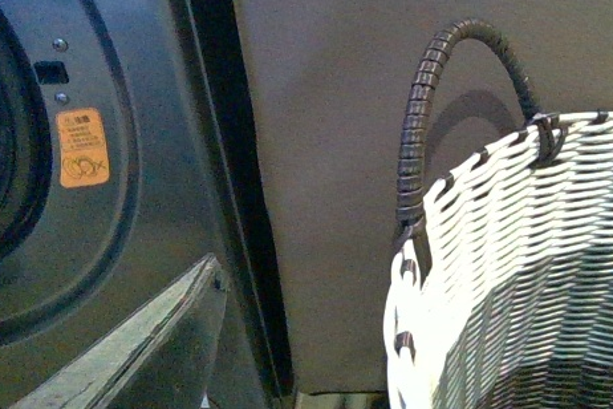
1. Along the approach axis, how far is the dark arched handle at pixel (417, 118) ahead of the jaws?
12.7 cm
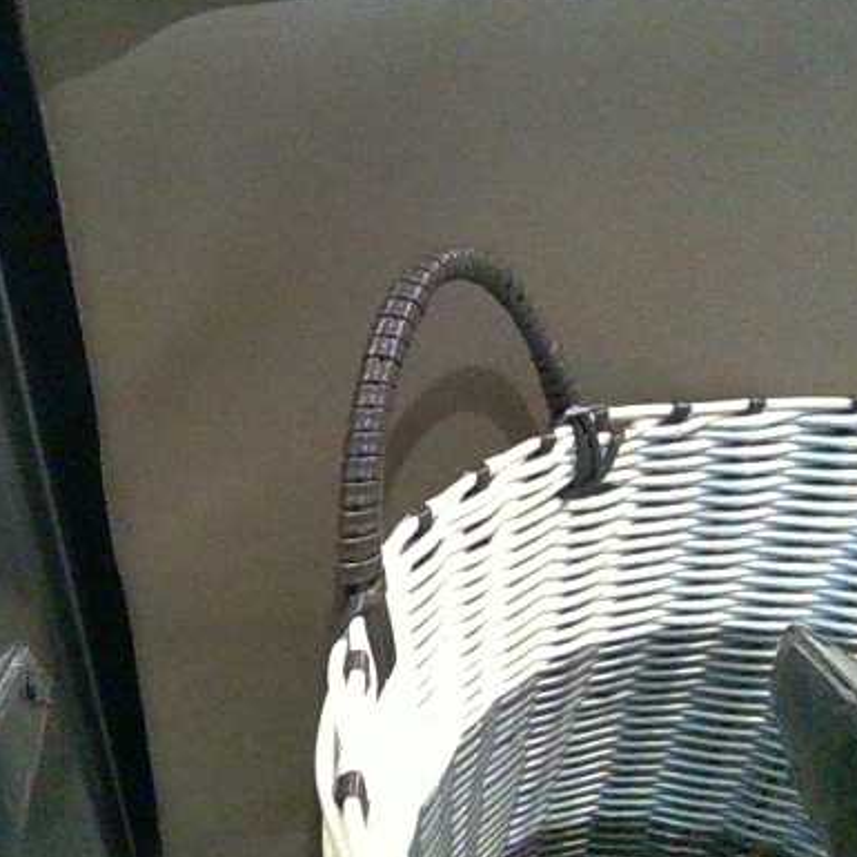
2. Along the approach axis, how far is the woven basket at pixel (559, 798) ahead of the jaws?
20.6 cm
